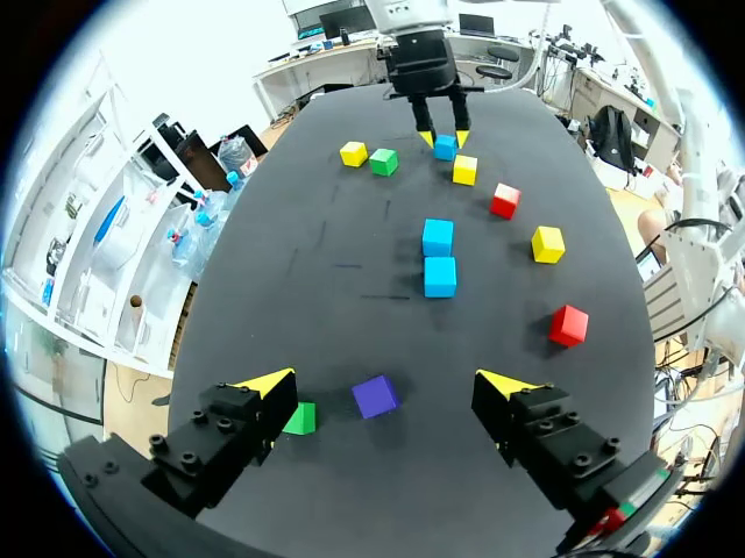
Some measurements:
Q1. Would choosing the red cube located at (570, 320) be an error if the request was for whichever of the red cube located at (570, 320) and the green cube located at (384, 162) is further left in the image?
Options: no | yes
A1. yes

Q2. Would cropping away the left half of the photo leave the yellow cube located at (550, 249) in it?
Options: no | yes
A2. yes

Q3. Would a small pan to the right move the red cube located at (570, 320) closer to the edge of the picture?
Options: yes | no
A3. no

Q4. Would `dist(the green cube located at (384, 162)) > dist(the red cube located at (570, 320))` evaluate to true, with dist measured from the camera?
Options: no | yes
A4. yes

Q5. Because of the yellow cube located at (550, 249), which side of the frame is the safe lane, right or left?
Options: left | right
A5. left

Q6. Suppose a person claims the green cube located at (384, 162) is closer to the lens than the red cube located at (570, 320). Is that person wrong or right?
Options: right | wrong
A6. wrong

